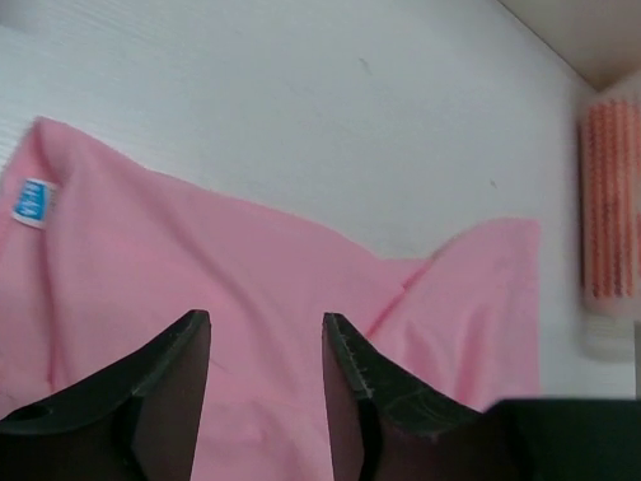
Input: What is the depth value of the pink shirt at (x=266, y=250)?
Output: Approx. 34.4 cm
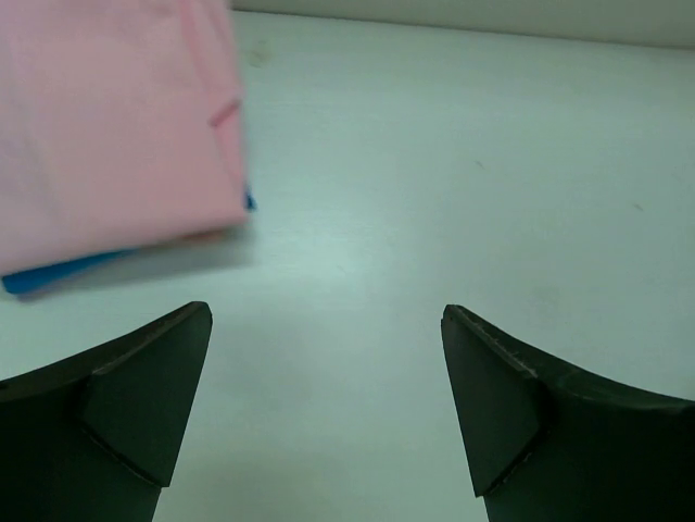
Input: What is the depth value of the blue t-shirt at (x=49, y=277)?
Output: Approx. 35.0 cm
